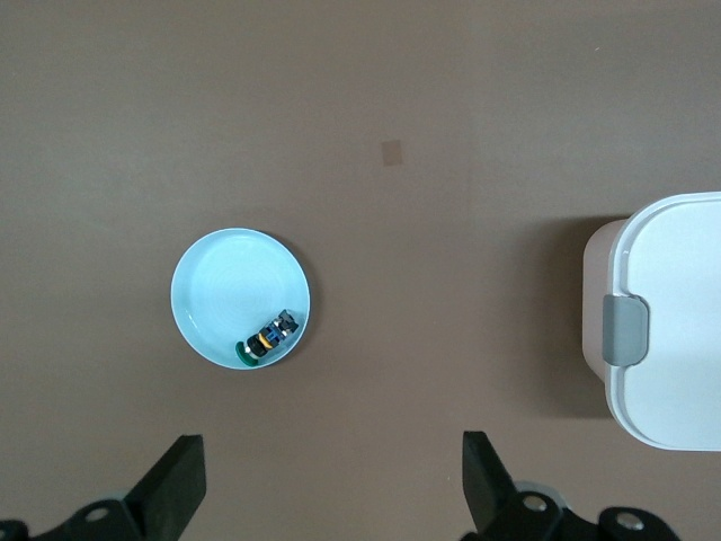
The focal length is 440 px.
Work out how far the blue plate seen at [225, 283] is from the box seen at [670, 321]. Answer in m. ~0.496 m
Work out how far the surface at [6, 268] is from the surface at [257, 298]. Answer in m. ~0.365 m
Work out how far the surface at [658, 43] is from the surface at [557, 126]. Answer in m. ~0.140 m
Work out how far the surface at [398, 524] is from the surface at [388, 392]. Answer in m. ~0.189 m
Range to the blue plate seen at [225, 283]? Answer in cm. ~58.0 cm
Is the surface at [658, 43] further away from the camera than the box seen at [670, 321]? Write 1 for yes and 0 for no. 1
